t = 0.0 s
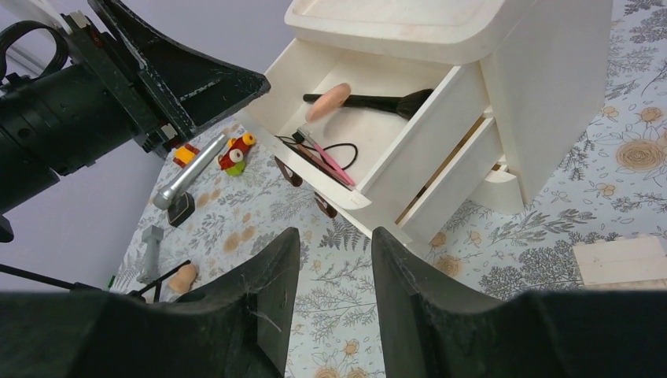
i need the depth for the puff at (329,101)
roughly 38.2 centimeters
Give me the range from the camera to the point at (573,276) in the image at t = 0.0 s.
roughly 34.1 centimeters
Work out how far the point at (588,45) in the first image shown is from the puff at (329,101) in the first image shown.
roughly 25.9 centimeters
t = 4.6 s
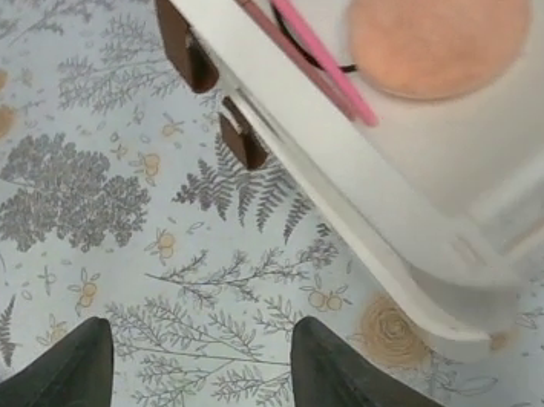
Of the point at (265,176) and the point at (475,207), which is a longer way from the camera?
the point at (265,176)
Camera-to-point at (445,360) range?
roughly 35.6 centimeters
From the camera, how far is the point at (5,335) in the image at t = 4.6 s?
roughly 42.9 centimeters
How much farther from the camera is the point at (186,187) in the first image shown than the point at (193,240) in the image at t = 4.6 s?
40.4 centimeters
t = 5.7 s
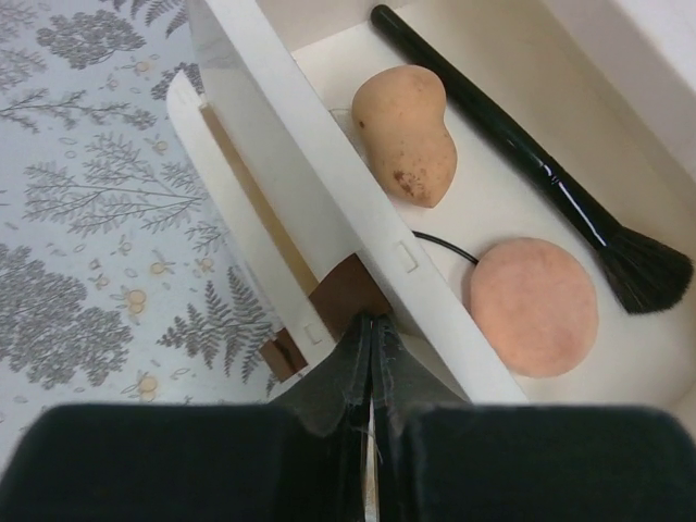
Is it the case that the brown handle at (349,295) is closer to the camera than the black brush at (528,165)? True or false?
true
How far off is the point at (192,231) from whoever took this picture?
roughly 35.1 centimeters
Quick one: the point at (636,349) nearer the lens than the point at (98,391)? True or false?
true
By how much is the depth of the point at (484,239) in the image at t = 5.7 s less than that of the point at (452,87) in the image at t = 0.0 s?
5.0 centimeters
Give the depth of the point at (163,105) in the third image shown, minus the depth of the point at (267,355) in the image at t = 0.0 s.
29.4 centimeters
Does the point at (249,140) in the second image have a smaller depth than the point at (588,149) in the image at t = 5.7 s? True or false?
false
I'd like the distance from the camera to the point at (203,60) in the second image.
roughly 23.2 centimeters
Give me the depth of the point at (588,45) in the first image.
roughly 32.1 centimeters
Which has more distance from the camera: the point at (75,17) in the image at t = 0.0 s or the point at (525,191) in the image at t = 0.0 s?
the point at (525,191) in the image at t = 0.0 s
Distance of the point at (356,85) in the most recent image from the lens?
roughly 21.7 centimeters
